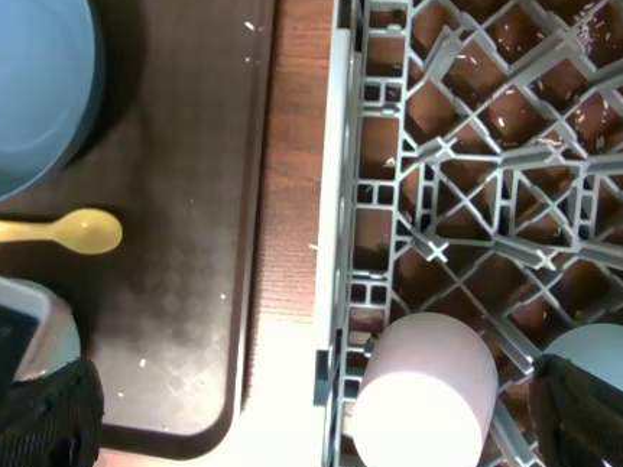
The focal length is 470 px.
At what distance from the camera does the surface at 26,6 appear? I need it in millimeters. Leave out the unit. 339
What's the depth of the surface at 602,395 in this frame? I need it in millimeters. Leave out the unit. 72
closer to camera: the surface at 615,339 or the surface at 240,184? surface at 615,339
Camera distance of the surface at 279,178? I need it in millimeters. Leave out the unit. 333
